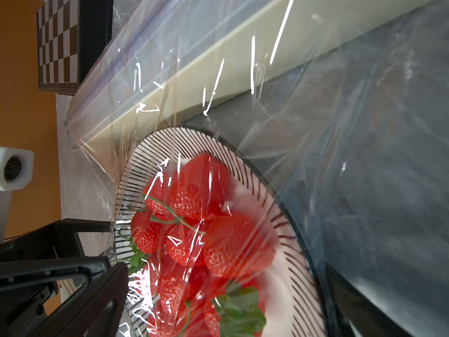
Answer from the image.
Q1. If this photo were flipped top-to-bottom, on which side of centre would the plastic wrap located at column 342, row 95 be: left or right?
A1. right

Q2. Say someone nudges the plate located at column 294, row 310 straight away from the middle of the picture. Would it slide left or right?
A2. right

